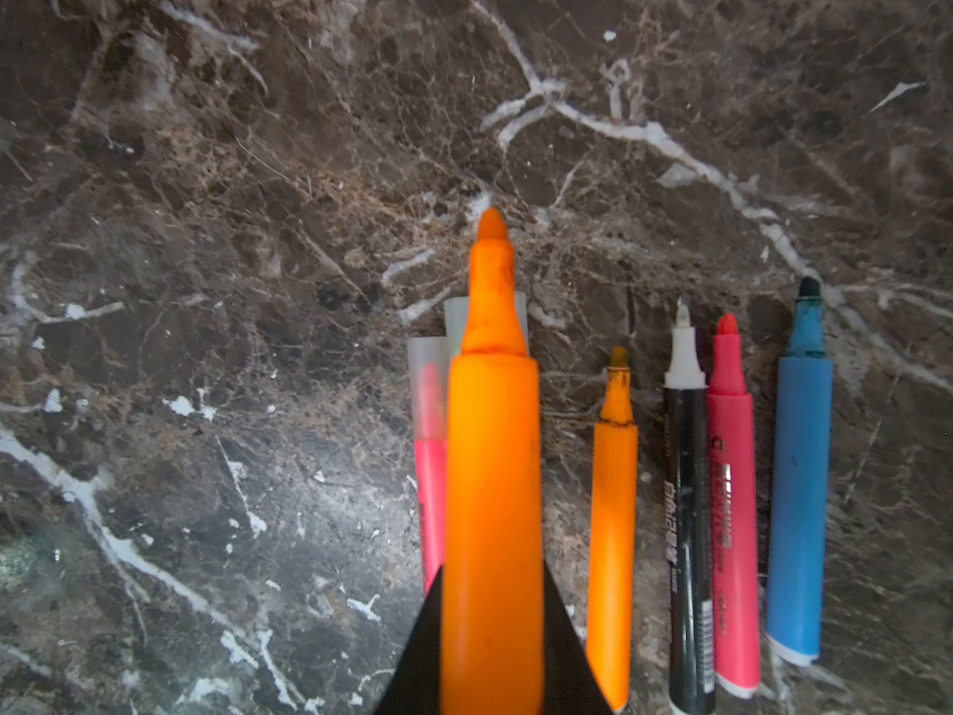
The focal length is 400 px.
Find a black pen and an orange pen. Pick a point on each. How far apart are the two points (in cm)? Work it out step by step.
Black pen: at (686, 393), depth ≈ 13.6 cm
Orange pen: at (491, 572), depth ≈ 5.9 cm
Gap across the image ≈ 6.9 cm
Depth gap = 13.6 - 5.9 = 7.7 cm
Distance = sqrt(gap across the image^2 + depth gap^2) = sqrt(6.9^2 + 7.7^2) = 10.3 cm
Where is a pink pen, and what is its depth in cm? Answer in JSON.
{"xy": [729, 400], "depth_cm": 13.5}
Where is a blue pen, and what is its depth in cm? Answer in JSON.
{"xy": [805, 366], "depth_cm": 13.3}
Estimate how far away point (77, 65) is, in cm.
17.3
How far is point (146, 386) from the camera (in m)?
0.173
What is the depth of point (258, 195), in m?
0.165
